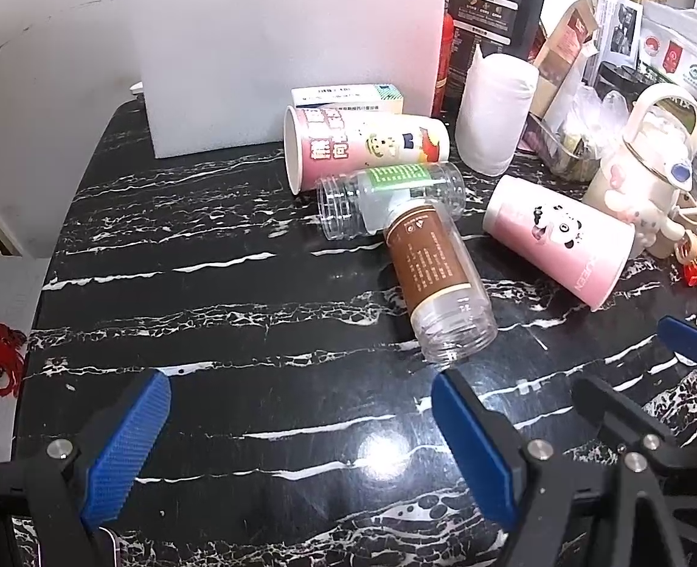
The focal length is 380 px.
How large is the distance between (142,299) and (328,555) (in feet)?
0.850

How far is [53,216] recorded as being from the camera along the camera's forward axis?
0.658m

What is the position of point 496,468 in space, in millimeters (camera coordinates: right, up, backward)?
(37, -44, -77)

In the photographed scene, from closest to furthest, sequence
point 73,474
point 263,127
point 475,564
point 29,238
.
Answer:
1. point 73,474
2. point 475,564
3. point 263,127
4. point 29,238

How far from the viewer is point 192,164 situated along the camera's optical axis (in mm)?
408

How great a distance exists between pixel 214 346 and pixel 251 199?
169 millimetres

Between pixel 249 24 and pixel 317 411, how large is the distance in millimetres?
380

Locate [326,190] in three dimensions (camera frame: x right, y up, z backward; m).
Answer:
(-0.017, 0.076, -0.303)

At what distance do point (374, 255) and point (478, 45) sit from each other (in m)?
0.293

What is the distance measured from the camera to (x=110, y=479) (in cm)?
6.7

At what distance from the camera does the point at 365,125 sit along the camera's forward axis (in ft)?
1.103

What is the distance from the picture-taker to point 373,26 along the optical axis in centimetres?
33.9

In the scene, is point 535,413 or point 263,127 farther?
point 263,127

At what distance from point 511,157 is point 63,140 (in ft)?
2.529

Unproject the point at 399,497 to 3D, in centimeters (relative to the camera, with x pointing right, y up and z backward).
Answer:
(3.9, -14.4, -22.3)

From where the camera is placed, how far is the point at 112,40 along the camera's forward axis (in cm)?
42.3

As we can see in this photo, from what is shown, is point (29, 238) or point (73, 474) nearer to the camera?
point (73, 474)

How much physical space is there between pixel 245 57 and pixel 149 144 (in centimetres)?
19.1

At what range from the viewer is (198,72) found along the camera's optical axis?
13.76 inches

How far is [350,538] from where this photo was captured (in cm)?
20.5

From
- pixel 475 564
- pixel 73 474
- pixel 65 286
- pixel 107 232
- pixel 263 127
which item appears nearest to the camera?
pixel 73 474

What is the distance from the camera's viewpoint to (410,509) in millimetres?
218

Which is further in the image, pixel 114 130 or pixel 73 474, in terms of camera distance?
pixel 114 130
